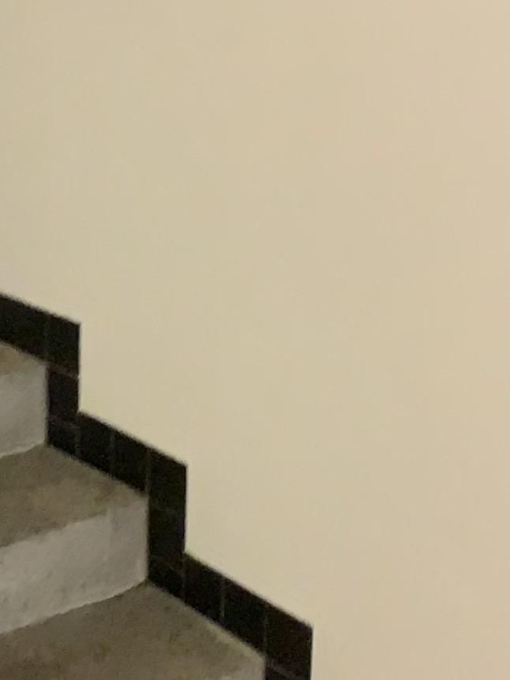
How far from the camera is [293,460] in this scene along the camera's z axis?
6.03 ft

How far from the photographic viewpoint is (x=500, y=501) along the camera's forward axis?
5.15ft

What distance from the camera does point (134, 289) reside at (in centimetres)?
205

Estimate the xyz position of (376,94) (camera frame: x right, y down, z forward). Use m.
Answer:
(0.15, -0.31, 1.62)

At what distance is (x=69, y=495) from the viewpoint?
6.98 ft

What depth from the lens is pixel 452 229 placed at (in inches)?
61.4

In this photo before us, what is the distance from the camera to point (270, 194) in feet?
5.87

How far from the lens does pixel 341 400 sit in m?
1.75

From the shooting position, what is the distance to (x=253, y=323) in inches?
73.2

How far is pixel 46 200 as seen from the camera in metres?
2.21
